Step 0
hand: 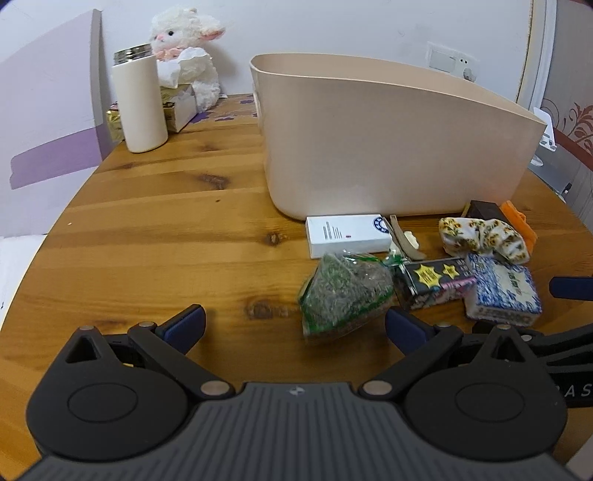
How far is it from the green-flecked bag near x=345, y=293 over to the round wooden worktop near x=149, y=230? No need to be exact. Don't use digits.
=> one hundred seventy-six millimetres
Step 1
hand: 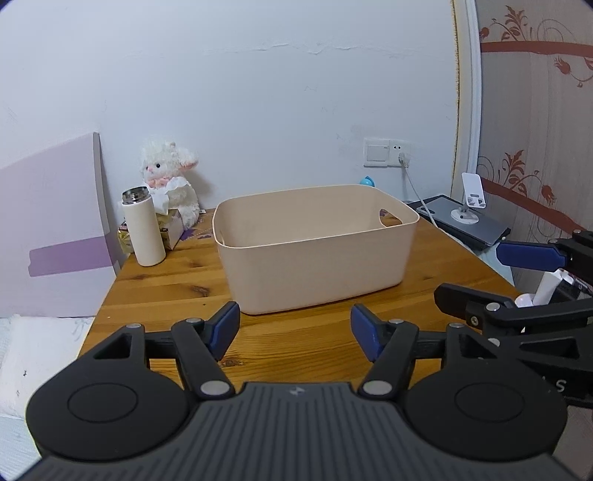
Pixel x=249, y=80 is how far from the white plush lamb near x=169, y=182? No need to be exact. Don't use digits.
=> three hundred forty-four millimetres
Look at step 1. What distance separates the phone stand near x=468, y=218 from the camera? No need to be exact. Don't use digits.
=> seven hundred fifty-five millimetres
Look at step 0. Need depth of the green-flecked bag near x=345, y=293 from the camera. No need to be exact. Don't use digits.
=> one hundred forty-three millimetres
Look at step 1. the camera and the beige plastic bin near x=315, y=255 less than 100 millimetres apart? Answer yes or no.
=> no
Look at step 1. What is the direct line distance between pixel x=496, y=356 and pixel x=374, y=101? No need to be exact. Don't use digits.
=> eight hundred forty-two millimetres
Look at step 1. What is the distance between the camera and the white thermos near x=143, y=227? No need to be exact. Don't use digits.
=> four hundred seventy millimetres
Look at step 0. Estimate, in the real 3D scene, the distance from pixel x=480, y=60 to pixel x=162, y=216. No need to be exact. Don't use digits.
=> eight hundred sixty millimetres
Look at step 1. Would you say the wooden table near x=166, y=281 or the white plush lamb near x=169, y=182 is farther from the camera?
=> the white plush lamb
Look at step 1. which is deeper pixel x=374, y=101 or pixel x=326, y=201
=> pixel x=374, y=101
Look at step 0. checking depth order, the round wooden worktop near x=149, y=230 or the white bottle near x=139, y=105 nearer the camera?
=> the round wooden worktop
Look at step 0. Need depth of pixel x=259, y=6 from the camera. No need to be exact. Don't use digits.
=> four hundred twenty-seven millimetres
